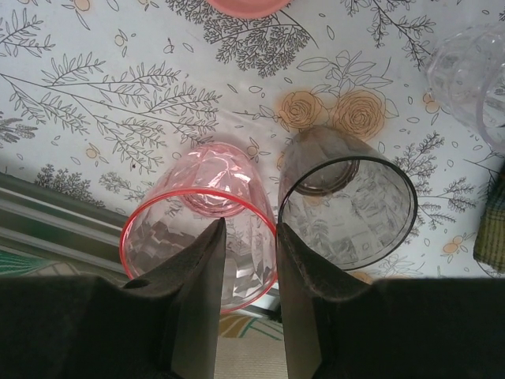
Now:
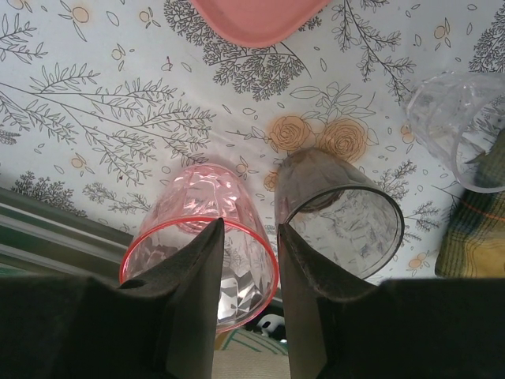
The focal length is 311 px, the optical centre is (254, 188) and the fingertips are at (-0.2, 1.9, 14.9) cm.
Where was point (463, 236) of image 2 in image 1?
[503, 214]
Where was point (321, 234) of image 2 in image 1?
[336, 217]
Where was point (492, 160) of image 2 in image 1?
out of view
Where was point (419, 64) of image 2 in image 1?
[439, 22]
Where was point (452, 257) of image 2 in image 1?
[492, 239]
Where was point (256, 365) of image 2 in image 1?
[275, 354]
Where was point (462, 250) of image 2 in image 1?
[503, 230]
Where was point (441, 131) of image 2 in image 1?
[469, 95]
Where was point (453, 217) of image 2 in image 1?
[491, 194]
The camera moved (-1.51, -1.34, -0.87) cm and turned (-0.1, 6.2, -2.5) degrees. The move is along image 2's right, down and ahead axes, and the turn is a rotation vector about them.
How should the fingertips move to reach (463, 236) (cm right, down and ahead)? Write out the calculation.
In image 1: (503, 214)
Lens distortion: small
With the camera's turn undone = (503, 214) rotated by (0.1, -6.2, 2.5) degrees = (451, 221)
Disparity in y = 221 - 236 = -15 px
Pixels from centre = 221 - 188 = 33 px
Depth = (focal length · move down - pixels from centre · move ahead) / disparity = (311 · (-1.34) - 33 · (-0.87)) / (-15) = (-416.74 - (-28.71)) / (-15) = -388.03 / (-15) = 25.9 cm
Right of the camera ≈ 17.6 cm
Down from the camera ≈ 4.1 cm
Offset = (right, down, depth) - fingertips = (17.6, 4.1, 25.9) - (-0.2, 1.9, 14.9) = (17.8, 2.2, 11.0) cm
Between the fingers? no
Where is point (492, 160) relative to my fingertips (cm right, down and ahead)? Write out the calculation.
In image 1: out of view, so can't triangulate
Estimated depth ≈ 23.5 cm
Right of the camera ≈ 18.3 cm
Down from the camera ≈ -2.1 cm
Offset = (right, down, depth) - fingertips = (18.3, -2.1, 23.5) - (-0.2, 1.9, 14.9) = (18.5, -4.0, 8.6) cm
Between the fingers? no
